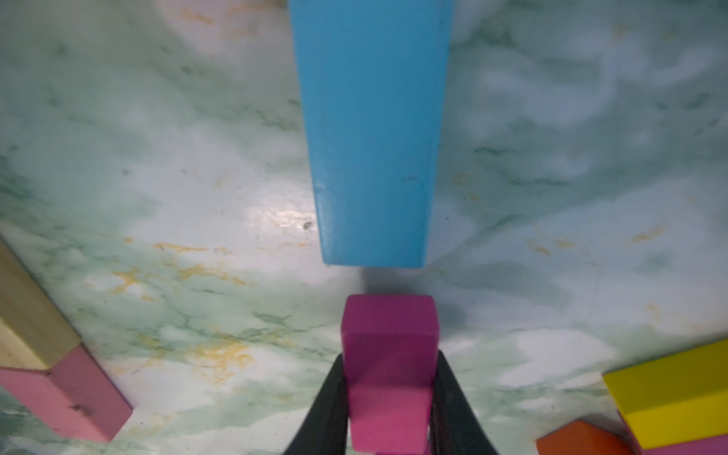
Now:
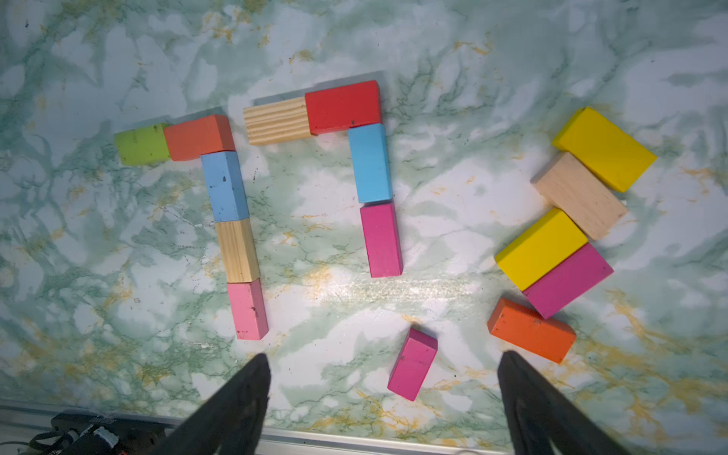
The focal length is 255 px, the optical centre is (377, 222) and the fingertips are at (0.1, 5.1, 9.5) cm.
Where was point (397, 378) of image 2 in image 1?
out of view
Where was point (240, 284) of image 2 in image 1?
[20, 371]
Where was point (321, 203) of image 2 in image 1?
[210, 222]
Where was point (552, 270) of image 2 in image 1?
out of view
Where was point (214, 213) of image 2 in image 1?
out of view
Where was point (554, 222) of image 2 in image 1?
out of view
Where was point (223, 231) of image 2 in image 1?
out of view
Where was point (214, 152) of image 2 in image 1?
out of view
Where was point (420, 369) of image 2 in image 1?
out of view
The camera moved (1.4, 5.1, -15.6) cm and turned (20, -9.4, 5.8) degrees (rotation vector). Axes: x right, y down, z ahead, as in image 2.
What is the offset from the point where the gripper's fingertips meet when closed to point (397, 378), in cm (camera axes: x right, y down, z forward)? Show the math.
In image 1: out of view, so can't triangulate
Estimated depth ~ 24.1 cm
Right of the camera ~ 1.9 cm
Down from the camera ~ 13.8 cm
From the fingertips = (right, down, depth) - fingertips = (1.9, 13.8, 24.1) - (0.1, 5.1, 9.5) = (1.8, 8.7, 14.6) cm
Between the fingers? no
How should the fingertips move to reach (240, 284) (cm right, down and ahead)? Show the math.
In image 1: (20, 371)
Lens distortion: small
Without the rotation = (20, 371) rotated by (-20, 9.4, -5.8) degrees = (57, 514)
Parallax in y = 514 - 284 = 230 px
Pixels from centre = 514 - 222 = 292 px
Depth = (focal length * move down - pixels from centre * move ahead) / parallax = (255 * 5.1 - 292 * (-15.6)) / 230 = (1300.5 - (-4555.2)) / 230 = 5855.7 / 230 = 25.5 cm
Right of the camera ~ -13.8 cm
Down from the camera ~ 5.8 cm
From the fingertips = (right, down, depth) - fingertips = (-13.8, 5.8, 25.5) - (0.1, 5.1, 9.5) = (-13.9, 0.7, 16.0) cm
Between the fingers? no
